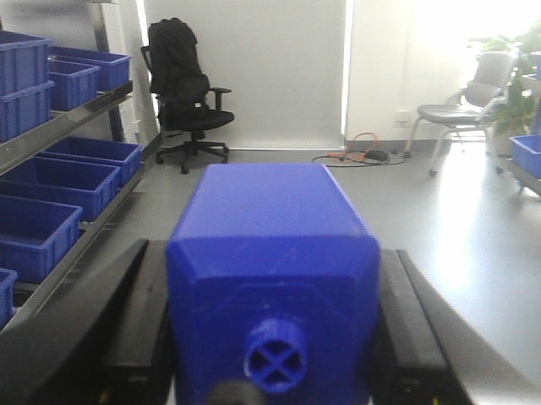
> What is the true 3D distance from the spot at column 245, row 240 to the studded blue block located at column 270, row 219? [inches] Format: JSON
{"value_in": 0.4}
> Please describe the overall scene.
A glossy blue object with a round, cross-marked stud facing the camera fills the lower centre of the view, with dark gripper parts around it. Behind it stretches a grey floor, with blue bins on shelving to the left and a few more at the right edge. At the back are a black office chair with something dark draped over it, an orange cable on the floor, a lighter grey chair and a green plant beside bright, pale panels.
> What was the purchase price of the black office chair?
The photo cannot show that.
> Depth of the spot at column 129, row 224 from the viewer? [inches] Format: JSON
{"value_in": 93.2}
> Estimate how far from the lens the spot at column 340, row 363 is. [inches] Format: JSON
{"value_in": 3.2}
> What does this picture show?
The picture shows a blue block-like object close to the camera between dark gripper parts, in a bright room with shelves of blue bins and office chairs.
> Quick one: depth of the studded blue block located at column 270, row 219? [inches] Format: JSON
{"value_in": 3.4}
